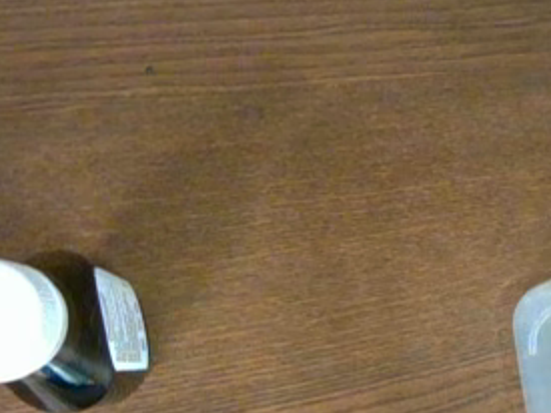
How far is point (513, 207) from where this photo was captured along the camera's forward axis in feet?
0.931

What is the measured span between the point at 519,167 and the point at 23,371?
0.217 m

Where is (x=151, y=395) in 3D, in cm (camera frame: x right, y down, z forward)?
(-4.9, 7.7, 27.1)

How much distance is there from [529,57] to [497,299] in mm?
119

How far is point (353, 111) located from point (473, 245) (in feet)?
0.267

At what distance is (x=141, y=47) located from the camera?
0.308 m

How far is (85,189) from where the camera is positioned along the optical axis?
11.54 inches

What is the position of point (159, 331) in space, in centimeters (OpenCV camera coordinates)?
(-4.6, 5.2, 27.7)

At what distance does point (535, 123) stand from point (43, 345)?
0.746ft

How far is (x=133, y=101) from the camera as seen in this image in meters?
0.302

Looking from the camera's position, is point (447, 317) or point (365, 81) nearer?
point (447, 317)

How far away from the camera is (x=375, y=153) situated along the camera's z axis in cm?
29.2

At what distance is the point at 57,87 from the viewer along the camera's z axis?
11.99 inches

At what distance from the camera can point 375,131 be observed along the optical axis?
295mm

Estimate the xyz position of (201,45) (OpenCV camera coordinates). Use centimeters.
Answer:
(-3.1, -7.1, 30.7)

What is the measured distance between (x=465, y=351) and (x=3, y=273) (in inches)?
7.15

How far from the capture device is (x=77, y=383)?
212 mm

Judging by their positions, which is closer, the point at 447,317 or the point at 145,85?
the point at 447,317

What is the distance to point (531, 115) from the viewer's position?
11.58 inches

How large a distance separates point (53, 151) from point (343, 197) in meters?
0.123

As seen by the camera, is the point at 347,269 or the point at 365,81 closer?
the point at 347,269
